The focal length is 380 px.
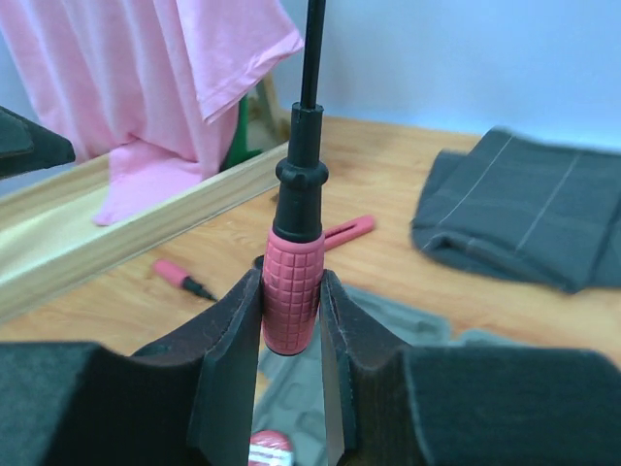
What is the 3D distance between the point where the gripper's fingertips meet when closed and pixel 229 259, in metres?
0.34

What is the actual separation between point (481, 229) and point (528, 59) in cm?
26.9

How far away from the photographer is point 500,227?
390mm

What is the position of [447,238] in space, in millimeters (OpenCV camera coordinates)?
(147, 8, 395)

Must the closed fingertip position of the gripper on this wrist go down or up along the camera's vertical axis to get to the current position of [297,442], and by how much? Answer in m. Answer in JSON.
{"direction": "down", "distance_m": 0.146}

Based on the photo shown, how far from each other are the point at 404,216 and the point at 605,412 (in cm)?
46.1

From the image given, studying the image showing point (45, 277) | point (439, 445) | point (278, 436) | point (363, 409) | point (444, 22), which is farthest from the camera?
point (444, 22)

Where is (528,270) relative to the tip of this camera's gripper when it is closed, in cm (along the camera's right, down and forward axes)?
(22.0, 1.9, 21.4)

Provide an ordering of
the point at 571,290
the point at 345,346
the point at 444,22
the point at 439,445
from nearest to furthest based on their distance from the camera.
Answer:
1. the point at 439,445
2. the point at 345,346
3. the point at 571,290
4. the point at 444,22

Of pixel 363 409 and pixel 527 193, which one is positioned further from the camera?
pixel 527 193

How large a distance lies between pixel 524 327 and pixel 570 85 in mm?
344

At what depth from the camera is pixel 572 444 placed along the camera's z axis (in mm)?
29

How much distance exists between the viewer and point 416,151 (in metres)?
0.58

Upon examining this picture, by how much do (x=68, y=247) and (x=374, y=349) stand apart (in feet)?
1.66

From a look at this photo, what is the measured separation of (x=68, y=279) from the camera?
1.593 feet

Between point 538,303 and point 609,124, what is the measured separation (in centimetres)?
30.5

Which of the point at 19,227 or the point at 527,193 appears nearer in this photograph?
the point at 527,193

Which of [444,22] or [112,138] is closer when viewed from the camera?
[444,22]

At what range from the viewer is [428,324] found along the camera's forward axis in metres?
0.34

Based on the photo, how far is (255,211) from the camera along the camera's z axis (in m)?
0.54

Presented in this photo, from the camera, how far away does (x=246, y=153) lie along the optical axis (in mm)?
562

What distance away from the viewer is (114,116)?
58.4cm

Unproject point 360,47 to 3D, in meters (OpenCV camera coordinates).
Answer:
(0.085, -0.295, 0.605)

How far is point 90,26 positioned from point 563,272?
0.61 m

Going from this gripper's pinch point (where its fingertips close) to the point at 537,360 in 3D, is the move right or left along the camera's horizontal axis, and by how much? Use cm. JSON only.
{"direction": "right", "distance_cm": 2.7}

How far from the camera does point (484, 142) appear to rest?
1.756 feet

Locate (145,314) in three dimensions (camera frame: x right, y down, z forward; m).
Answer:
(-0.190, 0.098, 0.439)
